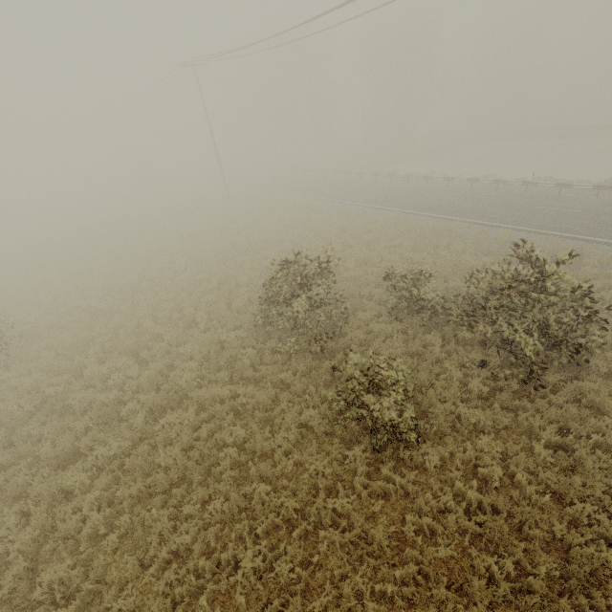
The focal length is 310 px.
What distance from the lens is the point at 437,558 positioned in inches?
218

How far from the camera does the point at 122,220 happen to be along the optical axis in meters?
30.9

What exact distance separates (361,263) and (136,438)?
11.8 m

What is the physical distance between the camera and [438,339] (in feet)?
32.1

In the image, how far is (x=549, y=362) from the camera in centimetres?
884

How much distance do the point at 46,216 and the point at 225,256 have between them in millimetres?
33428

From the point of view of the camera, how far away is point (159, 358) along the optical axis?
1125 cm

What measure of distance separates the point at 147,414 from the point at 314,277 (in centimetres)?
678

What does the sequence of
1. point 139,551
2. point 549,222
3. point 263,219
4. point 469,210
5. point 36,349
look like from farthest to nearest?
point 263,219 → point 469,210 → point 549,222 → point 36,349 → point 139,551

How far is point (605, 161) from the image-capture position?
29844 mm

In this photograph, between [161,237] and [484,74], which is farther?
[484,74]

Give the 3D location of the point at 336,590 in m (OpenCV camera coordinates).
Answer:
(0.51, 4.80, 5.16)

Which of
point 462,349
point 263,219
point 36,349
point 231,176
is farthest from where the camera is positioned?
point 231,176

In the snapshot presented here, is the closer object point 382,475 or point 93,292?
point 382,475

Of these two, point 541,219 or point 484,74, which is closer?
point 541,219

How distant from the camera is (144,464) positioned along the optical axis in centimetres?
730

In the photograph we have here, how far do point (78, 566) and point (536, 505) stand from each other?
897 cm

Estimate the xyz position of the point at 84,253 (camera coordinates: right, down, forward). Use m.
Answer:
(-16.48, -3.88, 22.78)

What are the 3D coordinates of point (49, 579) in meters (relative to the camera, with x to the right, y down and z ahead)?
(-4.65, 4.95, 5.54)

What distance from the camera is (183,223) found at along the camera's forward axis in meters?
27.2

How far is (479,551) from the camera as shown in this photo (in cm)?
556
